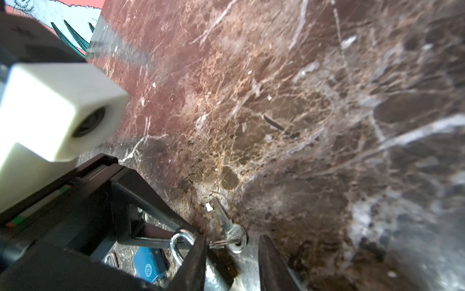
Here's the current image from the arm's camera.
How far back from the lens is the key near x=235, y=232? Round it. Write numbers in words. five inches
